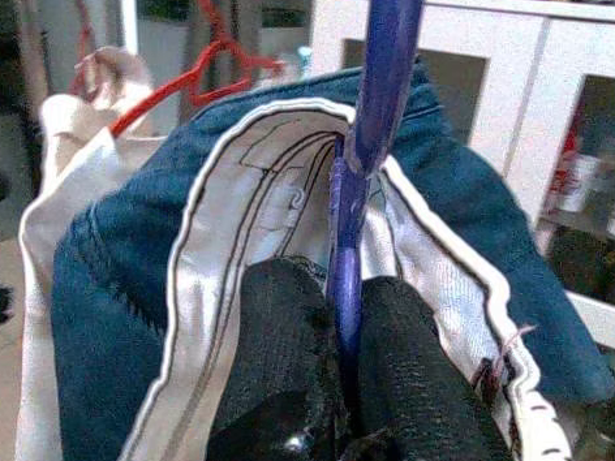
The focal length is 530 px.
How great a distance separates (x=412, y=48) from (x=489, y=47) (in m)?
0.77

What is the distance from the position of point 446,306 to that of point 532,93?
0.73 m

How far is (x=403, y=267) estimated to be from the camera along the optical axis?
112 mm

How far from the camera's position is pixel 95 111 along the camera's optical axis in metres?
0.41

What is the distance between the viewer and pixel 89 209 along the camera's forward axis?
0.22m

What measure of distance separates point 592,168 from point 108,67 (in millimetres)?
673

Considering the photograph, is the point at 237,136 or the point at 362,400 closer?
the point at 362,400

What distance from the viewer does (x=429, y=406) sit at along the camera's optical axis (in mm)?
61

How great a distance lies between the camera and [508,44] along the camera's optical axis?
0.74m

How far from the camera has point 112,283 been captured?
0.712 feet

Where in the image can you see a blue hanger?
(378, 95)

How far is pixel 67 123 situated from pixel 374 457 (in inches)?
14.72

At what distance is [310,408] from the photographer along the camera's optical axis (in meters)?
0.06

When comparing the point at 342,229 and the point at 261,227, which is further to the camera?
the point at 261,227

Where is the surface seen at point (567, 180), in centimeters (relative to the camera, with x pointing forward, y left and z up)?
(79.4, -38.7, 7.4)

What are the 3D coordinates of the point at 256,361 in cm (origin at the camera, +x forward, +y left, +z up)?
(6.8, 0.7, -1.7)

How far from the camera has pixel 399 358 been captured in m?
0.07

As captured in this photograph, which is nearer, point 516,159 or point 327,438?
point 327,438
